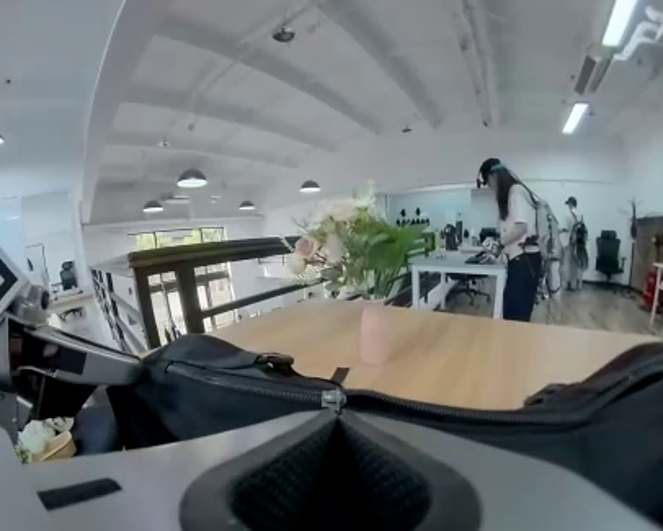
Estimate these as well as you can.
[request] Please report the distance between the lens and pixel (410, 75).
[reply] It's about 359.7 cm away.
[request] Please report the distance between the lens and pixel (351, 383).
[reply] It's about 38.9 cm away.
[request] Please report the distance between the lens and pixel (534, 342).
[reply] It's about 44.5 cm away.
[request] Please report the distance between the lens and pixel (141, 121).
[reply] It's about 357.3 cm away.
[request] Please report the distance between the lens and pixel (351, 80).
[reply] It's about 386.6 cm away.
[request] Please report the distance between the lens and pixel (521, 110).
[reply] It's about 374.0 cm away.
